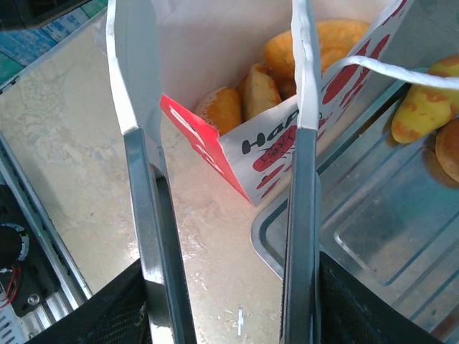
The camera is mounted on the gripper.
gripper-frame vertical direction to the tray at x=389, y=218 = Down.
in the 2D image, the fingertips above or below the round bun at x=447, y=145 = Below.
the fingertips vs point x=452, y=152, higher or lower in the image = Lower.
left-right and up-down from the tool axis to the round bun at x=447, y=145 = Right 26.3 centimeters, then down 5.8 centimeters.
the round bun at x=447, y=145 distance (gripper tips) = 36.9 centimeters.
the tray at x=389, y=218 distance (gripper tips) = 33.9 centimeters.
